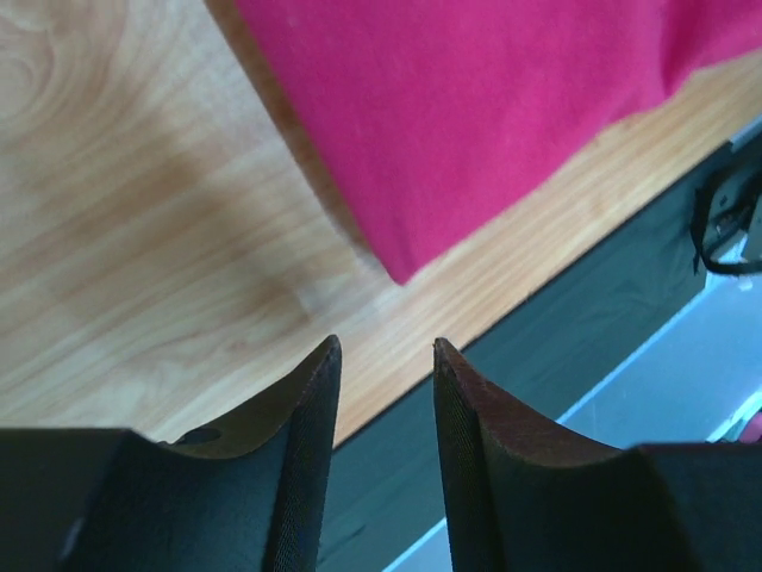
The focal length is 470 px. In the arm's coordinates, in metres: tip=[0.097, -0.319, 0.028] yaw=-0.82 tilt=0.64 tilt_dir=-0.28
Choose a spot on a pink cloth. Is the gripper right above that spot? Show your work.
Pink cloth: pixel (441, 110)
Going straight down, the gripper lands at: (355, 322)
Error right in the picture: about 0.022 m
Error up in the picture: about 0.071 m
Picture right, in the arm's axes = (cos(yaw), sin(yaw)) = (cos(-0.82), sin(-0.82)) = (0.682, -0.731)
Picture up, in the arm's axes = (-sin(yaw), cos(yaw)) = (0.731, 0.682)
Move = error right * picture right + error up * picture up = 0.022 * (0.682, -0.731) + 0.071 * (0.731, 0.682) = (0.067, 0.032) m
New position = tip + move = (0.097, -0.319) + (0.067, 0.032) = (0.164, -0.287) m
Length of the move = sqrt(0.067^2 + 0.032^2) = 0.074 m
Lined up (within 0.02 m)? 0.074 >= 0.02, so no
